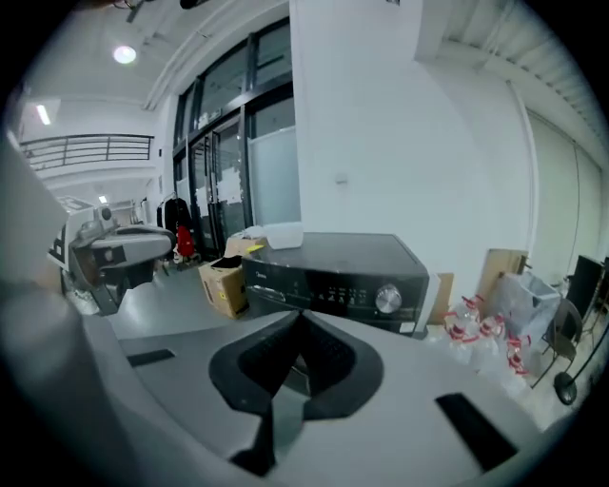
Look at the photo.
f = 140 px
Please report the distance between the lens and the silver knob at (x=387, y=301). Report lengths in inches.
11.6 in
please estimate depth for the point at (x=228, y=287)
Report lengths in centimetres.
113.1 cm
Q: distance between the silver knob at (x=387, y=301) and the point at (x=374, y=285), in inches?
1.9 in
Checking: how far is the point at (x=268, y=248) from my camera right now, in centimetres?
57.6 cm
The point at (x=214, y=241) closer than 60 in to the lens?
nope
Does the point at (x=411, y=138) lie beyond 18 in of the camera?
yep
